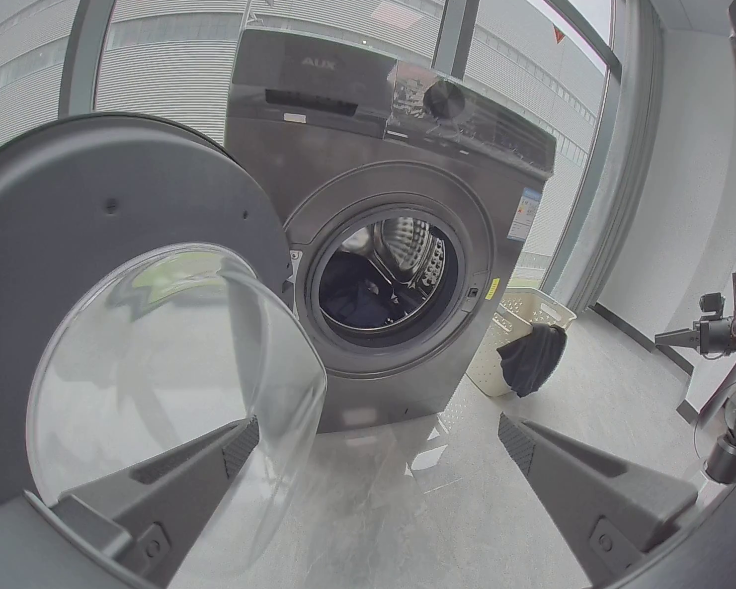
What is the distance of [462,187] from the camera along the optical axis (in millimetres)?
408

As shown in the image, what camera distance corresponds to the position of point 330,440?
0.663m

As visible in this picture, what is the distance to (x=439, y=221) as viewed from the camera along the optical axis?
432 mm

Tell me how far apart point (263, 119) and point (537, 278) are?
2268 mm

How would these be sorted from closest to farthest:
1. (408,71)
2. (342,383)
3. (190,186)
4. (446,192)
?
(190,186)
(408,71)
(446,192)
(342,383)

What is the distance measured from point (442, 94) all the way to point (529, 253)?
5.906 feet

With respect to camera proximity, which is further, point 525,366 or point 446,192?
point 525,366

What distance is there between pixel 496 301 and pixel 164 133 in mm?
644

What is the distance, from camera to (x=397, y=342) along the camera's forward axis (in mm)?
575

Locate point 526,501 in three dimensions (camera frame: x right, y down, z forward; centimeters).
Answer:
(44.6, 59.0, 53.5)

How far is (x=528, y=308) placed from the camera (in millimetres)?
1053

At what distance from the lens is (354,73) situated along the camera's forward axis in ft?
0.892

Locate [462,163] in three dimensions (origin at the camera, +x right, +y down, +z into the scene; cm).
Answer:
(15.5, -21.6, 38.1)

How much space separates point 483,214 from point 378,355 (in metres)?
0.361

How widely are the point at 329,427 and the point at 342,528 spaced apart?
262 millimetres

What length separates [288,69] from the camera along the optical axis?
24.8 centimetres

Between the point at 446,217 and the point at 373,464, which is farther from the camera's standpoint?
the point at 373,464

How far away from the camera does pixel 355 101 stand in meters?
0.287

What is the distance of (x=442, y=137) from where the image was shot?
34.7 cm

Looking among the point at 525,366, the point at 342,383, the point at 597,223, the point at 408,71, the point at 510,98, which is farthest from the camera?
the point at 597,223

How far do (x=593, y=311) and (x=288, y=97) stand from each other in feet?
9.342

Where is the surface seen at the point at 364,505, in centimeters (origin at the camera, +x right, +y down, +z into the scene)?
(-1.2, 50.7, 51.6)
